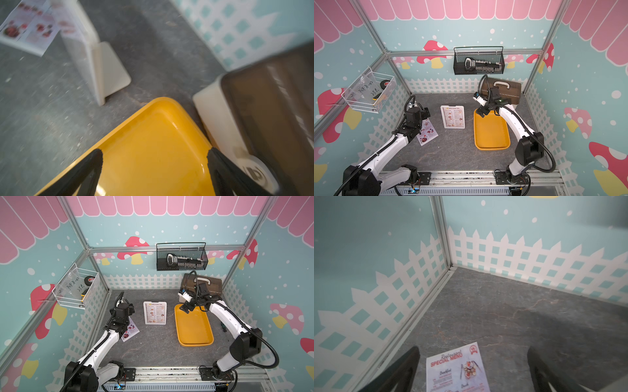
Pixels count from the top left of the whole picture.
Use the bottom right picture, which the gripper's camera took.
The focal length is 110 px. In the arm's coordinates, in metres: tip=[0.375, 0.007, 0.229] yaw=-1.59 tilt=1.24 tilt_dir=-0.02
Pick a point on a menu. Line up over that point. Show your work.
Menu: pixel (458, 369)
Spot straight below the gripper: (471, 384)
Offset right in the picture ~ -0.033 m
Offset up in the picture ~ 0.028 m
Picture right, in the arm's axes = (cos(yaw), sin(yaw)) = (cos(-1.59), sin(-1.59)) = (-0.019, -1.000)
Picture up, in the arm's axes = (-sin(yaw), cos(yaw)) = (1.000, -0.019)
Move = offset right * picture right + offset up * picture up = -0.033 * (-0.019, -1.000) + 0.028 * (1.000, -0.019) = (0.029, 0.032) m
New position = tip + move = (0.375, 0.007) + (0.029, 0.032) = (0.404, 0.039) m
Length of the move = sqrt(0.029**2 + 0.032**2) = 0.043 m
Already lined up (within 0.02 m)? 0.043 >= 0.02, so no
